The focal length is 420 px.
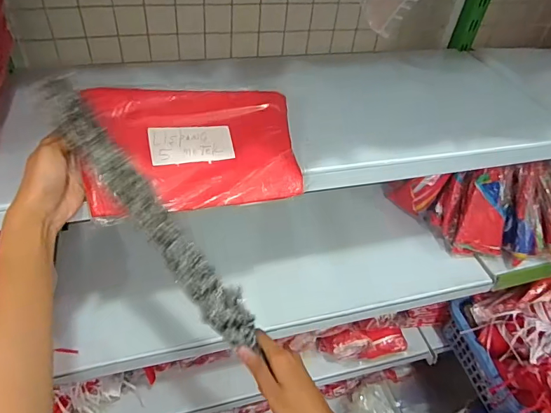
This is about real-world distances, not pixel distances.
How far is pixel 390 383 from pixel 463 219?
726mm

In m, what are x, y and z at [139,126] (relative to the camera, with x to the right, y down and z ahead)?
(-0.159, -0.093, 0.483)

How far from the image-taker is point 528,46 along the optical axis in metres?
0.946

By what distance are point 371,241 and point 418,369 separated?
695 millimetres

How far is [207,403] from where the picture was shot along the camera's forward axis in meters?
1.015

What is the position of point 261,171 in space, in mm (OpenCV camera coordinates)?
(-18, -44, 516)

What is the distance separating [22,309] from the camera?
347mm

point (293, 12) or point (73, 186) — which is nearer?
point (73, 186)

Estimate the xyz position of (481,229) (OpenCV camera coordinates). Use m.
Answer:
(0.436, 0.048, 0.876)

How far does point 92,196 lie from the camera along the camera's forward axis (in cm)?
44.9

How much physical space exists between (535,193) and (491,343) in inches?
13.92

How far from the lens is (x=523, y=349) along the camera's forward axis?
0.873 metres

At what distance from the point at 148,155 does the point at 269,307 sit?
1.794ft

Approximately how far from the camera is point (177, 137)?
0.500 m

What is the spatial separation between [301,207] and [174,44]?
0.417 meters

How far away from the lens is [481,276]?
0.887 metres

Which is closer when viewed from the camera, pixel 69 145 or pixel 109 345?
pixel 69 145

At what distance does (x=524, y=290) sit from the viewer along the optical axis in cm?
101.6

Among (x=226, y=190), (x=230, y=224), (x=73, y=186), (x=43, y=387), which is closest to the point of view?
(x=43, y=387)

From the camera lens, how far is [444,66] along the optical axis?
0.840 m

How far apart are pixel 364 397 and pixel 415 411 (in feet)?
0.653

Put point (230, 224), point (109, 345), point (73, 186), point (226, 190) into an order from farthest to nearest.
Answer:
point (230, 224), point (109, 345), point (226, 190), point (73, 186)

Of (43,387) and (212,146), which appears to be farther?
(212,146)
